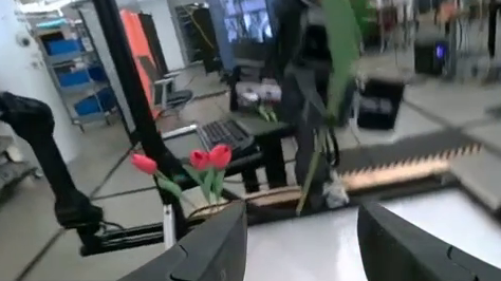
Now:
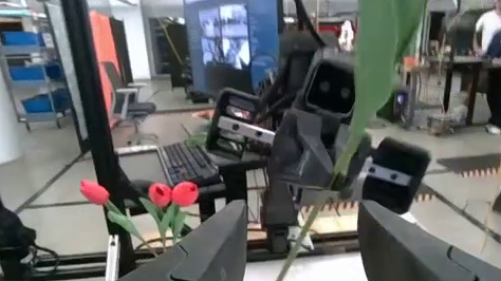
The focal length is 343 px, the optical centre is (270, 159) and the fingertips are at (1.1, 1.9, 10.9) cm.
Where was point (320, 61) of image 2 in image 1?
[307, 21]
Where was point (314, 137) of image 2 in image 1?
[311, 89]
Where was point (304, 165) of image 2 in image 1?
[306, 112]
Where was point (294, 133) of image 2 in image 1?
[296, 88]
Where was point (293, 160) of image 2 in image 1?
[298, 110]
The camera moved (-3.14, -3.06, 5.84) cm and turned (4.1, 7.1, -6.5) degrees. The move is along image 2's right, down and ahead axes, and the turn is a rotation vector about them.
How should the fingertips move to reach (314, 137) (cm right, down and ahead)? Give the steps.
Same point in image 1: (311, 89)
Lens distortion: small
With the camera's turn undone = (311, 89) rotated by (-4.1, -7.1, 6.5) degrees = (274, 117)
Disparity in x = 274 - 314 = -40 px
Pixels from centre = 274 - 270 = 4 px
Depth = (focal length * move right - pixels from centre * move ahead) / disparity = (343 * (-3.14) - 4 * 5.84) / (-40) = (-1077.02 - 23.36) / (-40) = -1100.38 / (-40) = 27.5 cm
Right of the camera = (x - centre x) * depth / focal length = (314 - 270) * 27.5 / 343 = 3.5 cm
Down from the camera = (y - centre y) * depth / focal length = (137 - 159) * 27.5 / 343 = -1.8 cm
From the fingertips = (right, down, depth) - fingertips = (3.5, -1.8, 27.5) - (1.1, 1.9, 10.9) = (2.4, -3.7, 16.6) cm
Between the fingers? no
